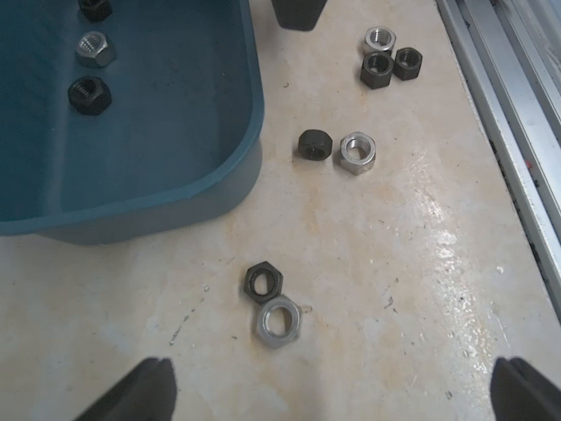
Question: How much approach distance remains between the fingertips and the silver nut near x=357, y=152, in centimetres?
Answer: 15.9

Question: Estimate how far the small black nut near x=377, y=62 sits to the left or right of the gripper tips. [centimetres] Use signs: + is left.
Answer: -4.3

Question: depth from camera for the small black nut near x=377, y=62
[centimetres]
Answer: 26.5

